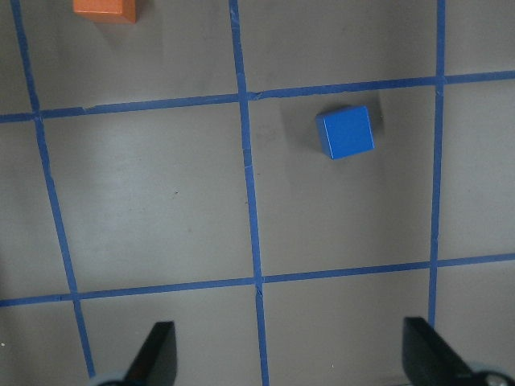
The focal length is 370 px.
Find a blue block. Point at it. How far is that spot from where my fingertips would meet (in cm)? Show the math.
Where the fingertips would meet: pixel (286, 327), depth ≈ 16.0 cm
Blue block: pixel (344, 129), depth ≈ 40.7 cm
Forward = object depth - fingertip depth = 40.7 - 16.0 = 24.7 cm
Right of the fingertips ≈ 8.0 cm
Down from the fingertips ≈ -12.7 cm
Straight-line distance = sqrt(forward^2 + right^2 + down^2) = sqrt(24.7^2 + 8.0^2 + (-12.7)^2) = 28.9 cm
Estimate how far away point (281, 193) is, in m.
0.47
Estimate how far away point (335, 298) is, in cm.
51.2
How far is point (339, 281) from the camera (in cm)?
50.6
